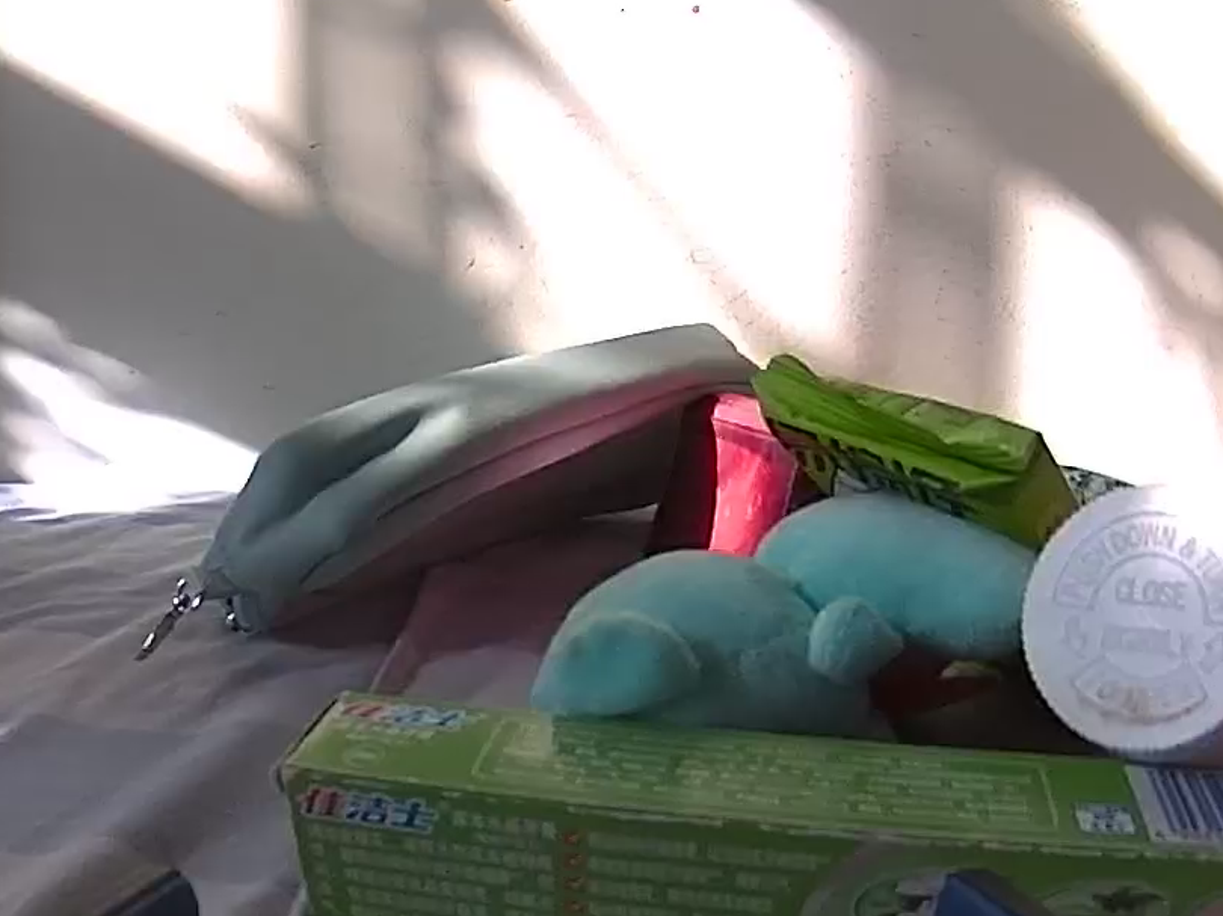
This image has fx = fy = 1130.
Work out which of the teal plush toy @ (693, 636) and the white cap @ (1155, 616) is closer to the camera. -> white cap
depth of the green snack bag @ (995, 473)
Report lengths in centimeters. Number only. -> 22.0
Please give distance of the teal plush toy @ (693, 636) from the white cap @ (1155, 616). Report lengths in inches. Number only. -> 3.5
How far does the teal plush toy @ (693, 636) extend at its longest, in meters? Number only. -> 0.067
